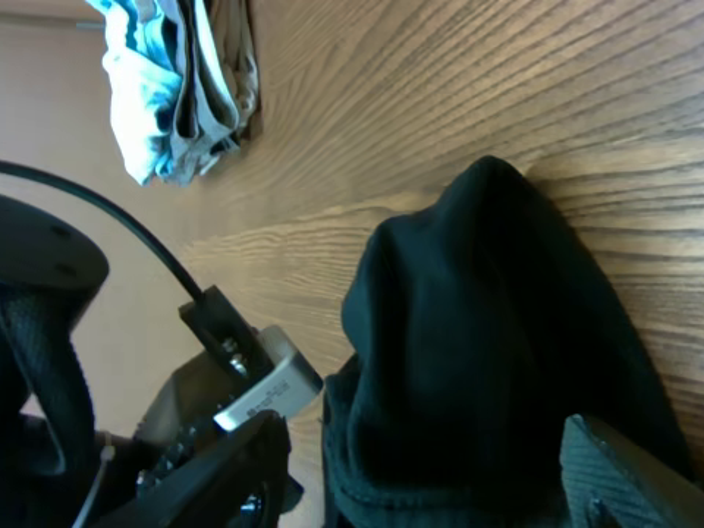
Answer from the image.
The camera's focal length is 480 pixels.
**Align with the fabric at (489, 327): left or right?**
right

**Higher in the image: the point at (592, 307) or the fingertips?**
the point at (592, 307)

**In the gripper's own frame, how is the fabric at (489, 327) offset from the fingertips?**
right 2.5 cm, then down 2.9 cm, then forward 8.7 cm

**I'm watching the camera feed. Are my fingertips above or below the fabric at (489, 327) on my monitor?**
below

